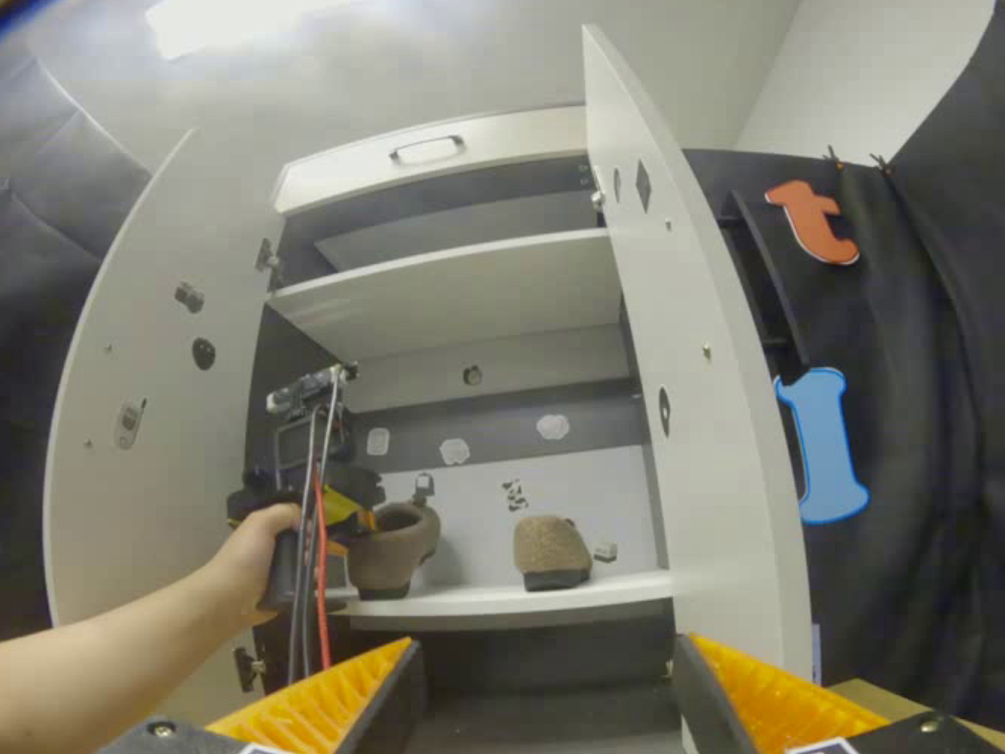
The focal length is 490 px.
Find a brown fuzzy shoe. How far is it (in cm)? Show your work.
Location: (547, 543)
Edges: (514, 553), (588, 553)
Apparent size = 588 - 514 = 74 px
Real size ~ 7.7 cm
Depth = focal length * real size / apparent size = 490 * 7.7 / 74 = 51.0 cm
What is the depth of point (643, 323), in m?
0.408
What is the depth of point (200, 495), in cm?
41.4
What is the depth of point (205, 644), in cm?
24.8
